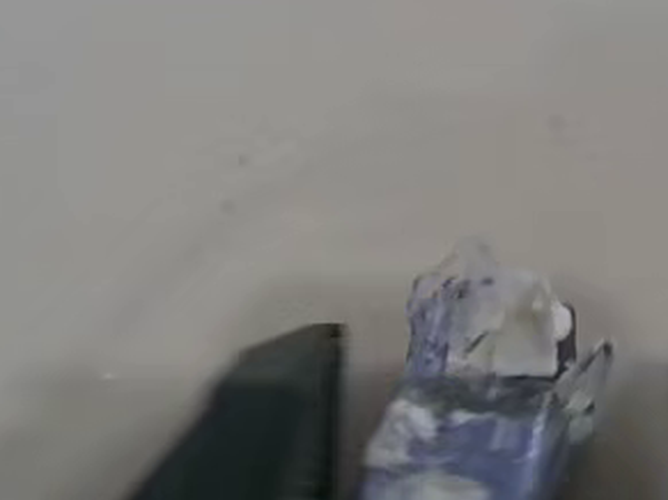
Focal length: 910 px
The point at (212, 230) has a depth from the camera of 13.5 cm.
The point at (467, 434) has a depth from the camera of 8.7 cm.
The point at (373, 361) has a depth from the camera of 11.4 cm.
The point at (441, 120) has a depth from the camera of 14.2 cm.
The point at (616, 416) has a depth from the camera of 10.0 cm.
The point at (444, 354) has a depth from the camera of 9.4 cm.
